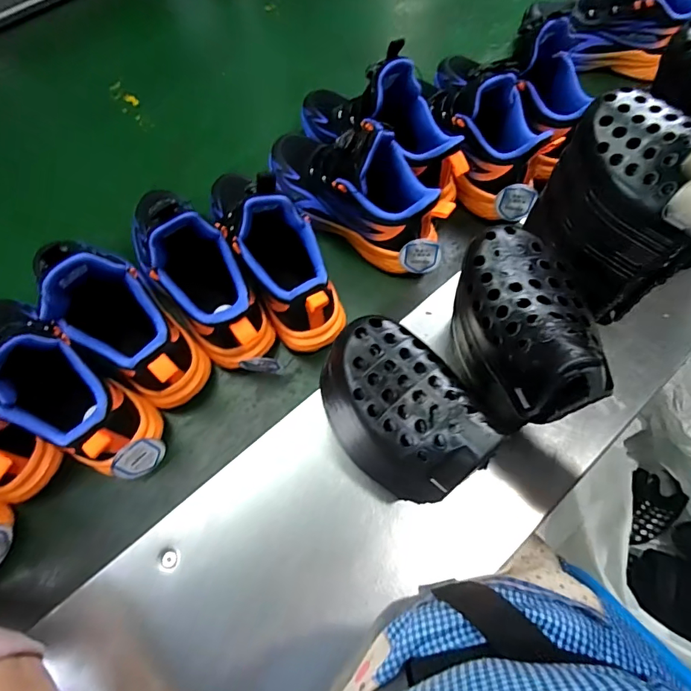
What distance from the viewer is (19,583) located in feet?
1.328

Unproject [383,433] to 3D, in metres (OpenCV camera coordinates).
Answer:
(0.028, 0.067, 0.329)

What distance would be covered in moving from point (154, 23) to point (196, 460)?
3.178ft

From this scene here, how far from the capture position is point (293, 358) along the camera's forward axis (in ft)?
1.610

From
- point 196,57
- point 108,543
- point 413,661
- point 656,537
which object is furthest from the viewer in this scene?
point 196,57

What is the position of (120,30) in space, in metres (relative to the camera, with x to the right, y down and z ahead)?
(-0.462, -0.649, 0.898)

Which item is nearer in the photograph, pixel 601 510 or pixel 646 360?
pixel 646 360

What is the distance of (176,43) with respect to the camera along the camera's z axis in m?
0.973

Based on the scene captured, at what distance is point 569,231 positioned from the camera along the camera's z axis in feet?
1.343

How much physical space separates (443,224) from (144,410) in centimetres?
41.7

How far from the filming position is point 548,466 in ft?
1.415

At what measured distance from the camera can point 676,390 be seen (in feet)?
2.516

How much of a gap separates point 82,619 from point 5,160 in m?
1.061

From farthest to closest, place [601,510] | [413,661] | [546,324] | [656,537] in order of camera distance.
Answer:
[656,537], [601,510], [413,661], [546,324]

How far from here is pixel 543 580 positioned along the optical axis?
0.382 m

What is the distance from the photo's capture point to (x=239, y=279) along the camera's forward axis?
430mm

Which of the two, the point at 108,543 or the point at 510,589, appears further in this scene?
the point at 108,543

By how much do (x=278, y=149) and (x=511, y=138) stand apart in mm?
283

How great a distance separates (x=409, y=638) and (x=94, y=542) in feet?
0.997

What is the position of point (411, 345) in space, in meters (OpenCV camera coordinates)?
(0.051, 0.000, 0.339)

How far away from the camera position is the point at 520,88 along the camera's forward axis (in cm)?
51.9

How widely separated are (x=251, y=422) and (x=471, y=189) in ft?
1.256

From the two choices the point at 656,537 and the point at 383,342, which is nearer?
the point at 383,342
